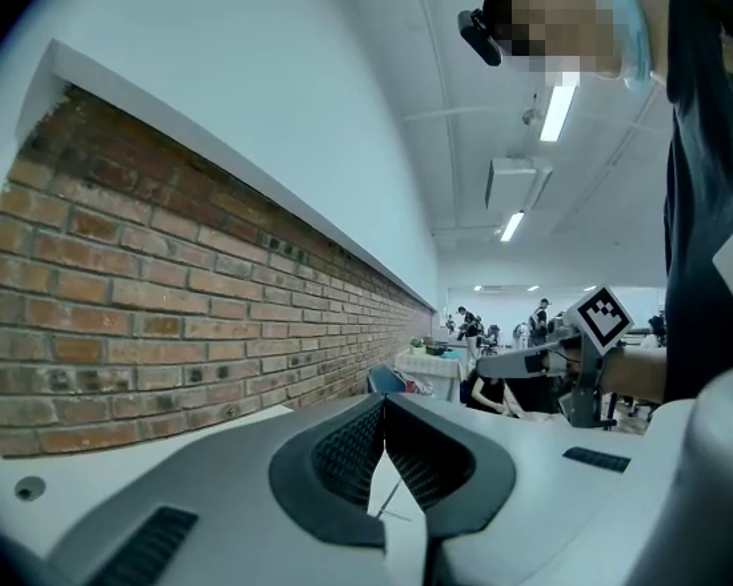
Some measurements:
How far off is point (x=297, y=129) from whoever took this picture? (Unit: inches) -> 20.8 in
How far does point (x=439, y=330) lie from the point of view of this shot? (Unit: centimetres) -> 343.9 cm
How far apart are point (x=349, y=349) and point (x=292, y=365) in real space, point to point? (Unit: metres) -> 0.457 m
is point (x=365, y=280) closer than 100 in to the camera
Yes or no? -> Yes
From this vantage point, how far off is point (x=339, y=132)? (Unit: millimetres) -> 747 mm
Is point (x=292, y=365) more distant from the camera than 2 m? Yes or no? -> No
